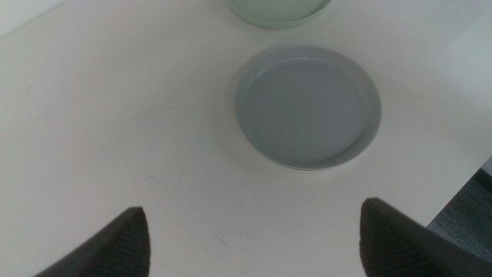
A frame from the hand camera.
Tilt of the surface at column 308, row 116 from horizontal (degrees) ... 1 deg
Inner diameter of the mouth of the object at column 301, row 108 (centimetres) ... 17.0 centimeters
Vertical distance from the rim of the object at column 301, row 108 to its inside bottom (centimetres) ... 1.1 centimeters
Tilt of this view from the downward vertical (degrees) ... 27 deg
